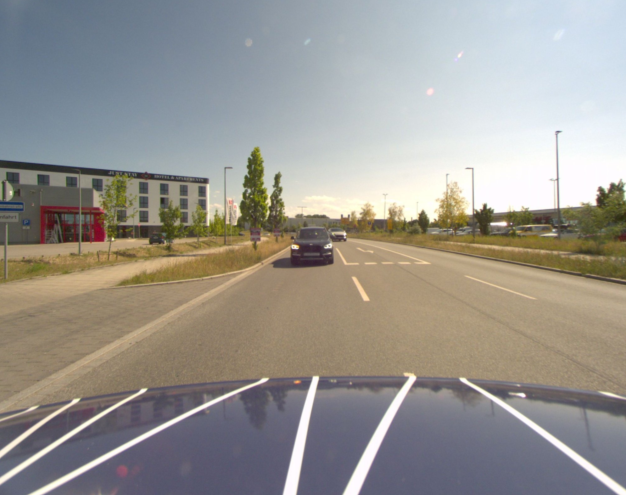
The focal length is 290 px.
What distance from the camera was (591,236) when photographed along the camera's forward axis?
15672 millimetres

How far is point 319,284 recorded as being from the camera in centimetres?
870

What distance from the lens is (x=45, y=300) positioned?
6965 millimetres

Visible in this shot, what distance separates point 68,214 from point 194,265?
122 feet

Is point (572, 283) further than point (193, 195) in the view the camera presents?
No

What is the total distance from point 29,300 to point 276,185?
76.2 feet

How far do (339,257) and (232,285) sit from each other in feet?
27.2

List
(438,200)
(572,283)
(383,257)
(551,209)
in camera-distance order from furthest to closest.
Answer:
(551,209), (438,200), (383,257), (572,283)

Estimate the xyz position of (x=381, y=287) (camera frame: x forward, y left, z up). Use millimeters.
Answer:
(7979, -1913, -1088)

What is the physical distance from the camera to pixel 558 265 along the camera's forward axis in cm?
1116

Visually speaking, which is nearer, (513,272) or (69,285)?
(69,285)

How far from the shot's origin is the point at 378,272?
1046 centimetres

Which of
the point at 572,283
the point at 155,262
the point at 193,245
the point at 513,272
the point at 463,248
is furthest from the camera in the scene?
the point at 193,245

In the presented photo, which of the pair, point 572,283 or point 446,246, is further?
point 446,246

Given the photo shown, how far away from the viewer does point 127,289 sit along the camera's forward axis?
817cm

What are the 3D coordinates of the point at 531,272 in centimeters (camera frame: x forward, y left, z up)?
(1085, -832, -91)

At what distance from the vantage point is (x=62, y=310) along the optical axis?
20.5ft

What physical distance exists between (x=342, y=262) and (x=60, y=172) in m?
67.9

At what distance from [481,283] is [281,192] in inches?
891

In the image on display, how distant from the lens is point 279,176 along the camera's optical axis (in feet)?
94.2

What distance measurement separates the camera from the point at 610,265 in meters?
8.89

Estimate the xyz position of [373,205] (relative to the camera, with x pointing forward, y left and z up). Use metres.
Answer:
(67.20, -14.46, 10.11)

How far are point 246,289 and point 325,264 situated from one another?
5604 mm
